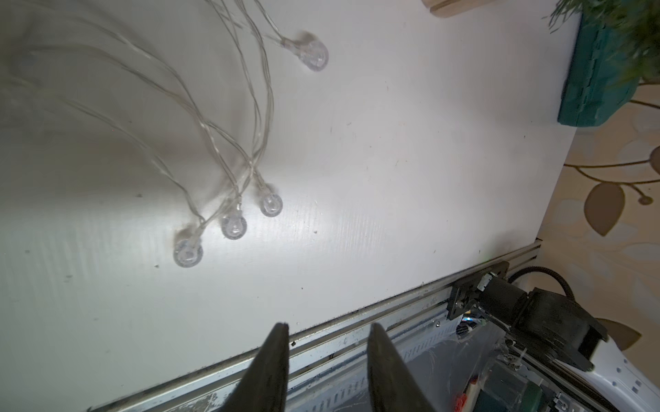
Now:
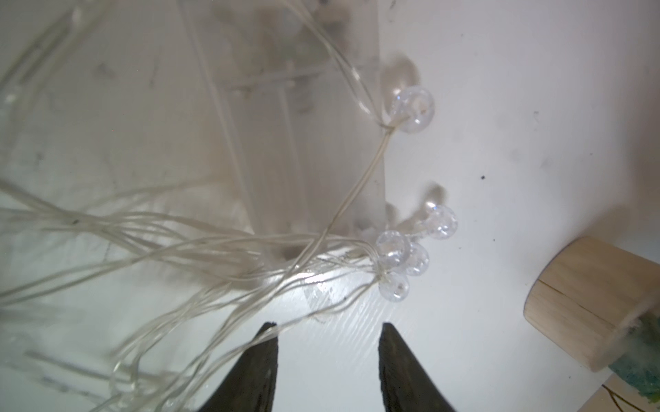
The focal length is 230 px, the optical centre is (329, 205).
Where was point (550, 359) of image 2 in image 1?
[490, 98]
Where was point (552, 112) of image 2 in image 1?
out of view
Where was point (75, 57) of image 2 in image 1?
out of view
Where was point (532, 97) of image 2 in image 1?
out of view
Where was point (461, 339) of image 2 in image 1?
[347, 19]
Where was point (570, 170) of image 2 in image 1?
out of view
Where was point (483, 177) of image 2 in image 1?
out of view
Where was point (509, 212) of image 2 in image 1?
out of view
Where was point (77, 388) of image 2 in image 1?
out of view
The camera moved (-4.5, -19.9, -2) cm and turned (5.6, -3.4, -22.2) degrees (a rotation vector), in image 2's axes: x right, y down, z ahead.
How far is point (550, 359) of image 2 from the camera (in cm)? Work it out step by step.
Same point in image 1: (490, 98)
Lens distortion: small, but non-square pixels can throw off triangulation
Estimated depth ≈ 30.2 cm
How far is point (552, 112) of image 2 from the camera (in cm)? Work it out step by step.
Same point in image 1: out of view, so can't triangulate
Estimated depth ≈ 13.0 cm
